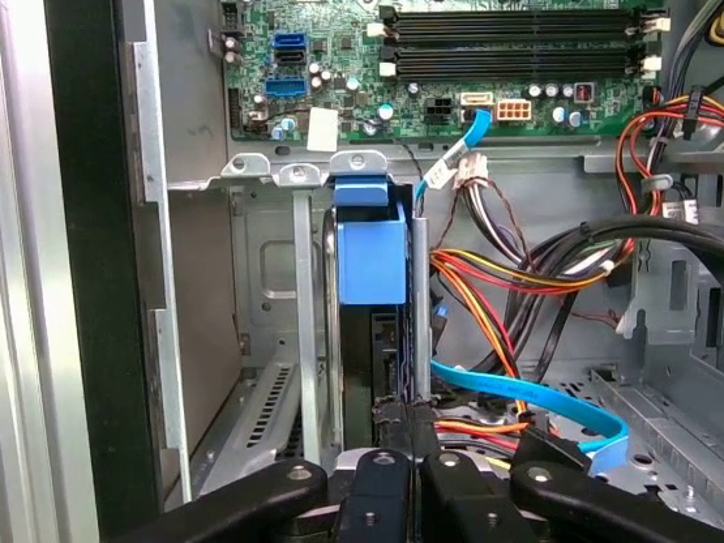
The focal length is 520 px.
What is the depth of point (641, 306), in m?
0.267
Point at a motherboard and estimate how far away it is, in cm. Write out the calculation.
Pixel: (399, 26)
Opposite edges: (222, 29), (664, 29)
Span in pixels = 664 - 222 = 442 px
Actual span ≈ 23.8 cm
Depth = focal length * actual span / span in pixels = 520 * 23.8 / 442 = 28.0 cm
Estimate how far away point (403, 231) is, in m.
0.163
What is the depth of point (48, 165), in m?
0.318
